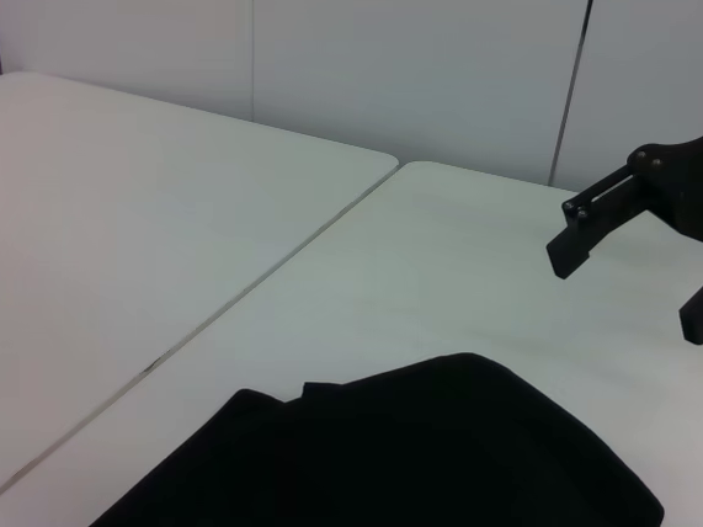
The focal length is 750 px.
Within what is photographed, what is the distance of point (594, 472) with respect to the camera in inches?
15.49

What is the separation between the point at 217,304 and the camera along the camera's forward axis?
0.558 metres

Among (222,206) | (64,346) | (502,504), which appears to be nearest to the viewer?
(502,504)

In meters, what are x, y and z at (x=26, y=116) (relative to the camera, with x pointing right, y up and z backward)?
(-0.384, 0.174, -0.892)

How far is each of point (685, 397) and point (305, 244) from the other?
1.055 feet

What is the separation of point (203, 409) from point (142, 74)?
25.97 inches

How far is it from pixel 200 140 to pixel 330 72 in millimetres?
174

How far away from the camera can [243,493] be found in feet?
1.222

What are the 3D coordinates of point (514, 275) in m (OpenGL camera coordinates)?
(0.137, -0.010, -0.635)

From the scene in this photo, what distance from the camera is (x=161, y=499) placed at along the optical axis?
1.198ft

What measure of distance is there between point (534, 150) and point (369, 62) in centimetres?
21.3

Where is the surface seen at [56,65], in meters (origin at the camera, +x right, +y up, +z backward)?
(-0.404, 0.270, -1.032)

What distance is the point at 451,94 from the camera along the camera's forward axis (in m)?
0.842

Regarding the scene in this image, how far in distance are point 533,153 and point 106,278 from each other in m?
0.482

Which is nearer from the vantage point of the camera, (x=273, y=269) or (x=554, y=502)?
(x=554, y=502)

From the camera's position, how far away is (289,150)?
0.858 metres

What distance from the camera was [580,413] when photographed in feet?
1.572

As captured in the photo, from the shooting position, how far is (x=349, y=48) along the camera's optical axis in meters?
0.868

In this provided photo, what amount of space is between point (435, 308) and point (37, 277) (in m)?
0.305

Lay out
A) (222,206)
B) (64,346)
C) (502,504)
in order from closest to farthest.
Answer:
(502,504)
(64,346)
(222,206)

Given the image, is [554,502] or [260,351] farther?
[260,351]

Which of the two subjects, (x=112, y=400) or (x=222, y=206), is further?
(x=222, y=206)

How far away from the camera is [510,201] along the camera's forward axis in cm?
77.6
